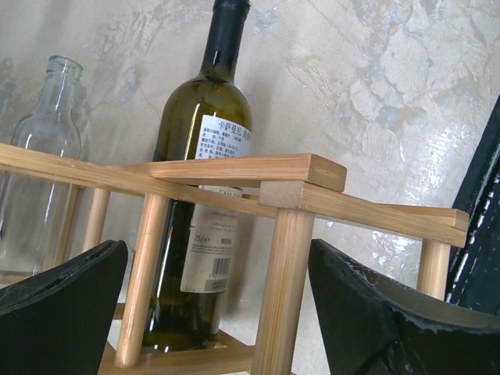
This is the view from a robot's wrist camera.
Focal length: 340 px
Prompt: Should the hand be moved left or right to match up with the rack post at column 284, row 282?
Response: right

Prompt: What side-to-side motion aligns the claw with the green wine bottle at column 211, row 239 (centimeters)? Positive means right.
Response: -0.7

